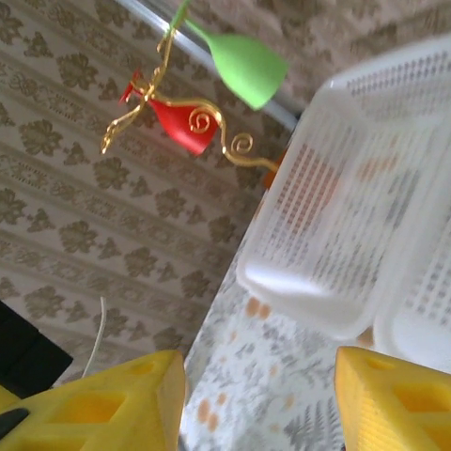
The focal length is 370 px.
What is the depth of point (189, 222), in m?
0.817
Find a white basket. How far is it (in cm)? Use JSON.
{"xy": [364, 155], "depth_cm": 57.8}
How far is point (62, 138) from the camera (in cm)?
67.9
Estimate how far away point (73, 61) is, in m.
0.670
